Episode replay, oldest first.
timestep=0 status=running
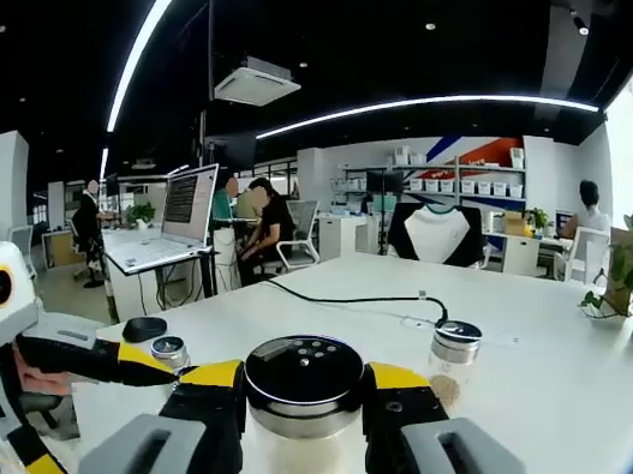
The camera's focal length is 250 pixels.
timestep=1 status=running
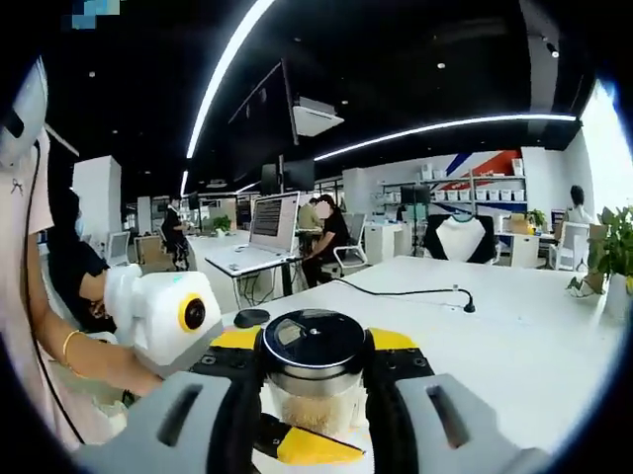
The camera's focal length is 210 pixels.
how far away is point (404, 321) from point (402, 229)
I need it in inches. About 142.3 inches.
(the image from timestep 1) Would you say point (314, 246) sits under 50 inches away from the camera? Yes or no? no
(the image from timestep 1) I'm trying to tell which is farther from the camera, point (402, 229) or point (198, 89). Point (402, 229) lies farther out.
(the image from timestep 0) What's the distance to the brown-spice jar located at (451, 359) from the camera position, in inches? Roughly 7.9 inches.
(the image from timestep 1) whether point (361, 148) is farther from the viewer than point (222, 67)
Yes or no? yes
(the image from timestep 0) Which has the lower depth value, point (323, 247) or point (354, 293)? Looks like point (354, 293).
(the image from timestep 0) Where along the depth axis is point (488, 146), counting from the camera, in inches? It's 151.9 inches away.
